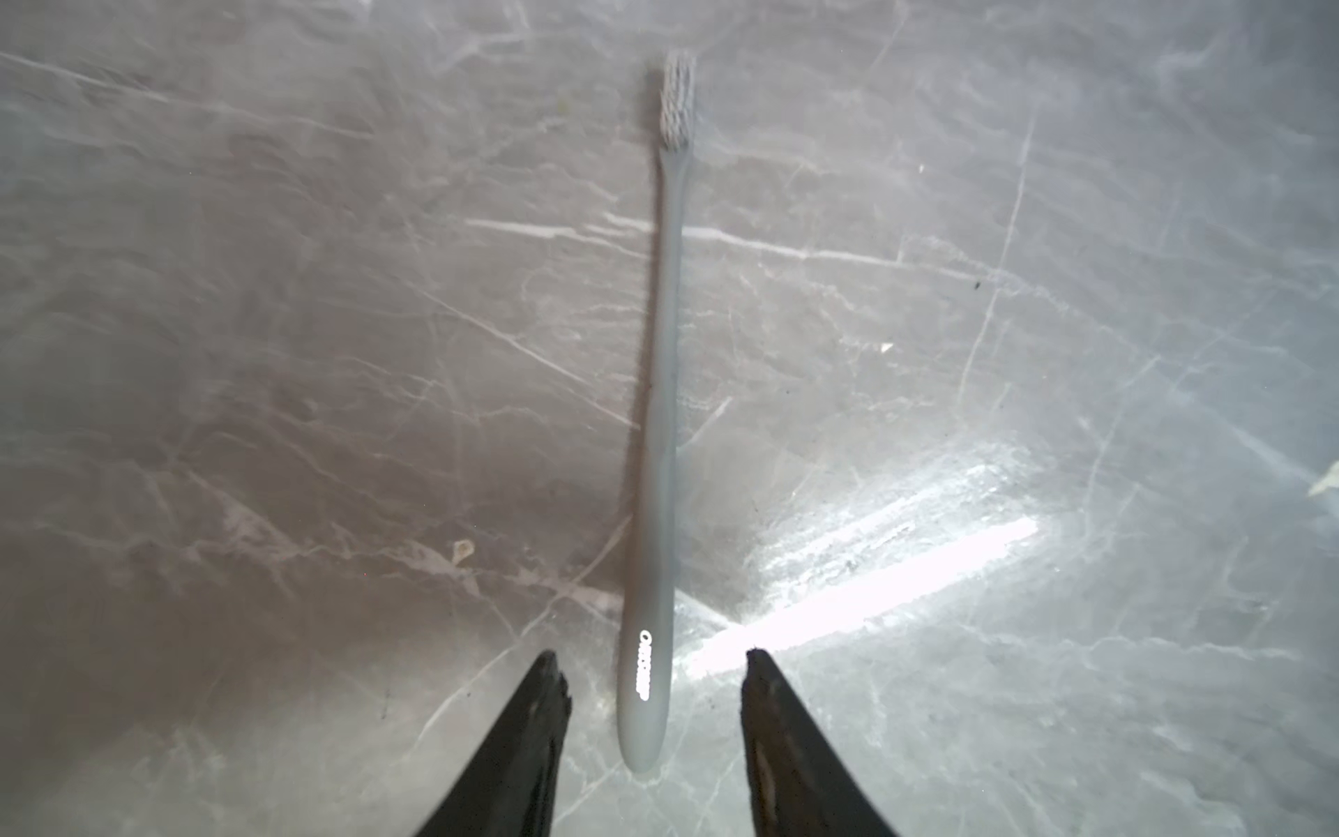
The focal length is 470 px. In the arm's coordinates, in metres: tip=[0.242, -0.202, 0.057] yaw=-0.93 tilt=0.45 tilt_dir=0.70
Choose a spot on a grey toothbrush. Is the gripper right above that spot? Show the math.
Grey toothbrush: pixel (648, 600)
Spot straight below the gripper: (660, 589)
Offset right in the picture ~ -0.003 m
Offset up in the picture ~ -0.003 m
Picture right, in the arm's axes = (cos(yaw), sin(yaw)) = (cos(-0.93), sin(-0.93)) = (0.598, -0.802)
Picture up, in the arm's axes = (-sin(yaw), cos(yaw)) = (0.802, 0.598)
Move = offset right * picture right + offset up * picture up = -0.003 * (0.598, -0.802) + (-0.003) * (0.802, 0.598) = (-0.004, 0.001) m
Target = tip + move = (0.242, -0.202) + (-0.004, 0.001) = (0.238, -0.201) m
Distance to move = sqrt((-0.004)**2 + 0.001**2) = 0.004 m
Lined up (within 0.02 m)? 0.004 < 0.02, so yes
